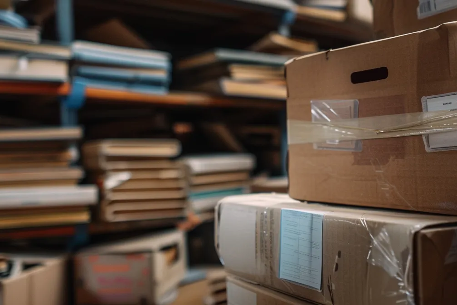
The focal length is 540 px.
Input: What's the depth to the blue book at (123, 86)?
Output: about 4.8 feet
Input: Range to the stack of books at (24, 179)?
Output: about 4.3 feet
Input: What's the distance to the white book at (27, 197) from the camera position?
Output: about 4.3 feet
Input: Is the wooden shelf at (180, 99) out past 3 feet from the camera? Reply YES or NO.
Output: YES
